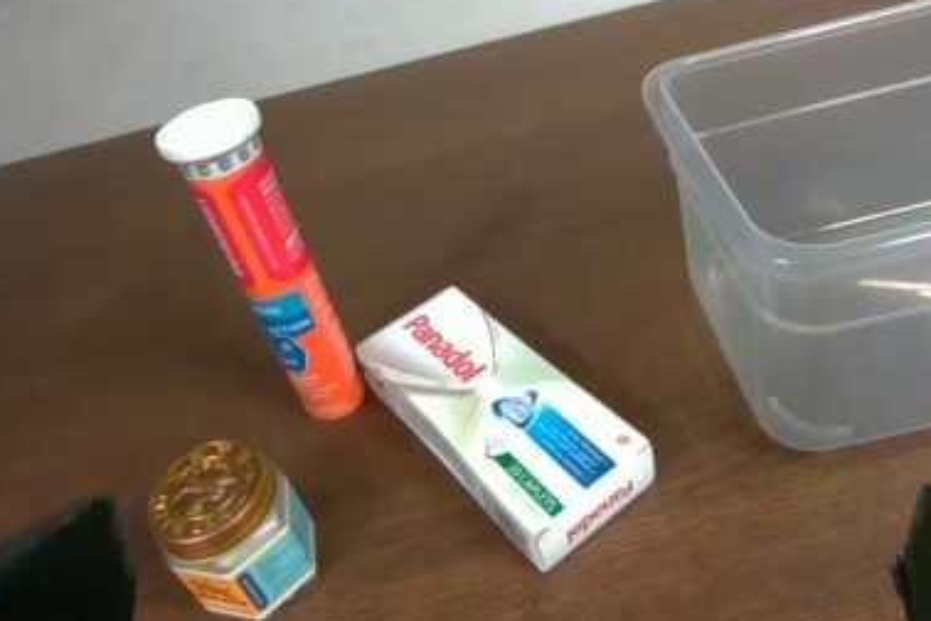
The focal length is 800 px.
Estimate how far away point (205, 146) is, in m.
0.253
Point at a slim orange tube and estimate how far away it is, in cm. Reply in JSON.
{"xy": [208, 139], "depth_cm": 25.6}
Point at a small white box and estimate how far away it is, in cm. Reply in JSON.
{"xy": [548, 457], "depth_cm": 26.7}
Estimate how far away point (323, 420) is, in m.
0.333
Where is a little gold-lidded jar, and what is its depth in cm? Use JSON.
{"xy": [230, 518], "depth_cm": 24.3}
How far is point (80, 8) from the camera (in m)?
0.567
